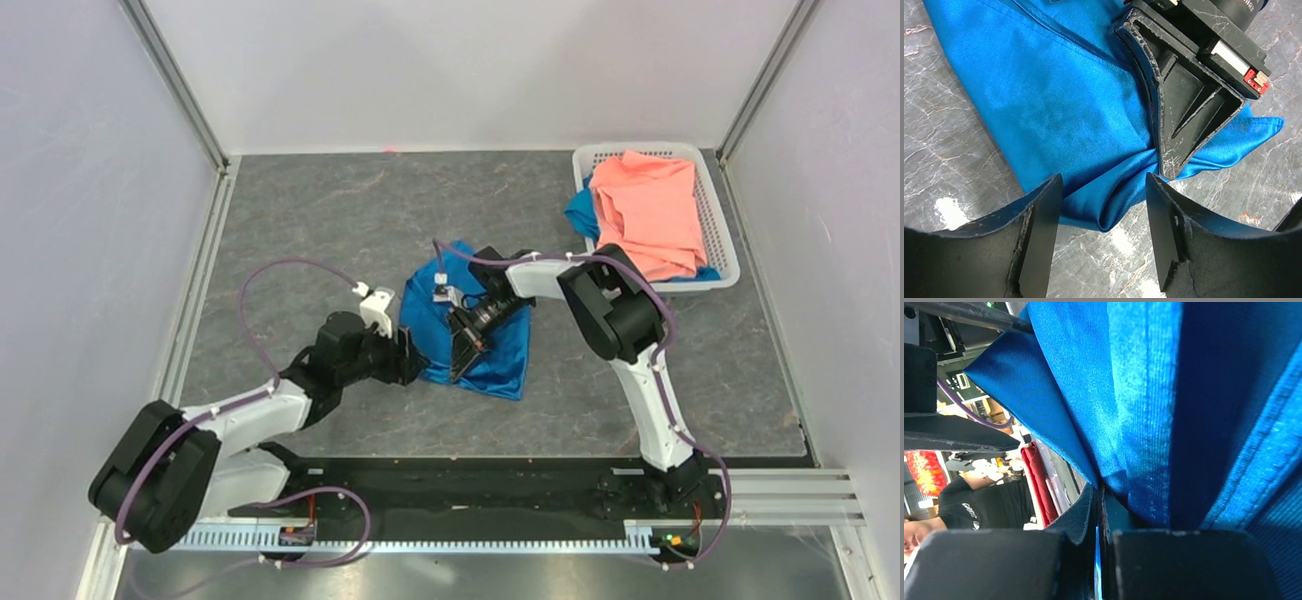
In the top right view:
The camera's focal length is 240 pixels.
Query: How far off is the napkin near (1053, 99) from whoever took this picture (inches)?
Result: The napkin near (1053, 99) sits about 6.8 inches away.
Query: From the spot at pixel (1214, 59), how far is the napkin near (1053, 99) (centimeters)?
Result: roughly 10.8 centimeters
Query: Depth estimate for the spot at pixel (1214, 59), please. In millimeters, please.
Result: 145 millimeters.
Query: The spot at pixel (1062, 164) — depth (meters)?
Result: The camera is 0.172 meters from the spot at pixel (1062, 164).
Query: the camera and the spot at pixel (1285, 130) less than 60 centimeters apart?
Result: Yes
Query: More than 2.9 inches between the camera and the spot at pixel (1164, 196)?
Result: Yes
